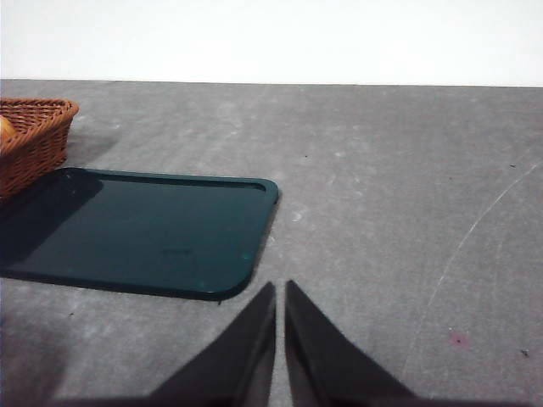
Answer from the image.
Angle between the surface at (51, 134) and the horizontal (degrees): 62°
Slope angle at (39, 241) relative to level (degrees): 1°
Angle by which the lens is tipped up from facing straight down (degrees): 57°
